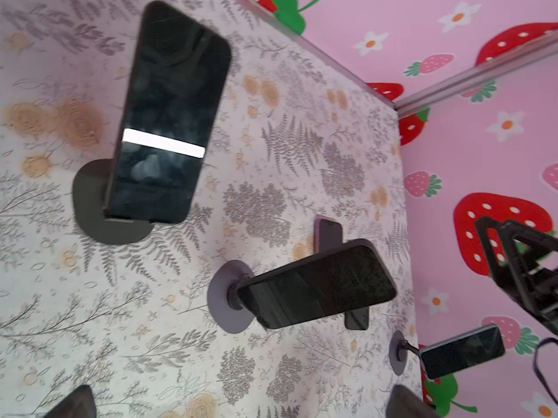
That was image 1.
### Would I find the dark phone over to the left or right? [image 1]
Right

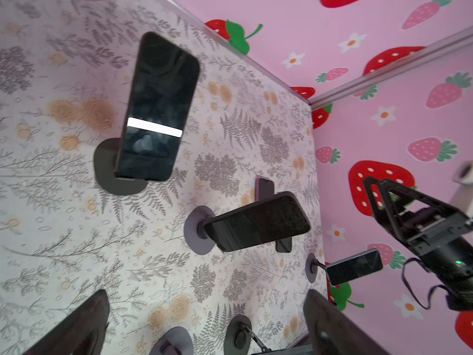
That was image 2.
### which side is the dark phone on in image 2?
Right

